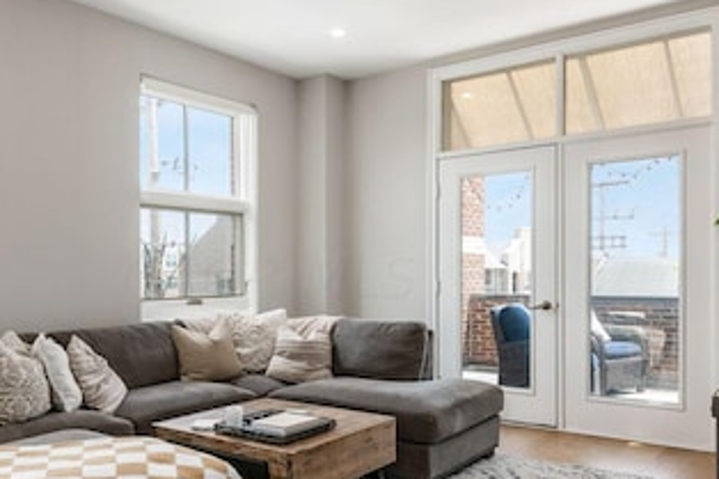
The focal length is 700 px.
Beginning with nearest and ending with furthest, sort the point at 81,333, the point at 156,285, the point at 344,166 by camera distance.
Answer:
the point at 81,333
the point at 156,285
the point at 344,166

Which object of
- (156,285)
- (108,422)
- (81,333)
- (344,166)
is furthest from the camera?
(344,166)

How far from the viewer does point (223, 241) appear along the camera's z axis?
534cm

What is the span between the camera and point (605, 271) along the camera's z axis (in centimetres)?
487

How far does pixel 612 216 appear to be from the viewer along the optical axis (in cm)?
488

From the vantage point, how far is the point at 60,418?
3001mm

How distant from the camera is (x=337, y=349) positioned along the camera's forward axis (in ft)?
15.0

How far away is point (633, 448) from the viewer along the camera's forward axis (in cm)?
451

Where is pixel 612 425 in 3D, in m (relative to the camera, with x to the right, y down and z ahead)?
(1.62, 1.22, 4.80)

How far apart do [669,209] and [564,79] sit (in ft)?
3.71

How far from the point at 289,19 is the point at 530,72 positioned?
5.89ft

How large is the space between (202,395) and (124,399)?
0.43 meters

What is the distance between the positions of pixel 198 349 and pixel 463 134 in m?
2.67

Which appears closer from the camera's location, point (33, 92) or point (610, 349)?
point (33, 92)

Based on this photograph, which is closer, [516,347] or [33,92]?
[33,92]

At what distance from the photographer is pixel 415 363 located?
4341 mm

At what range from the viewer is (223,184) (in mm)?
5357

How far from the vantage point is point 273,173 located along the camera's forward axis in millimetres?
5702

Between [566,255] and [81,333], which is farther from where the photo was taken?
[566,255]

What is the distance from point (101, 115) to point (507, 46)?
9.53 feet

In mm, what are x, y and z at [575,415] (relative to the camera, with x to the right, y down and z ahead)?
(1426, 1198, 4916)

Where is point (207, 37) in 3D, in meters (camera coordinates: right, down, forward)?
(-1.09, -1.41, 4.93)

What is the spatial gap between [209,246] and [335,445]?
2.74 metres
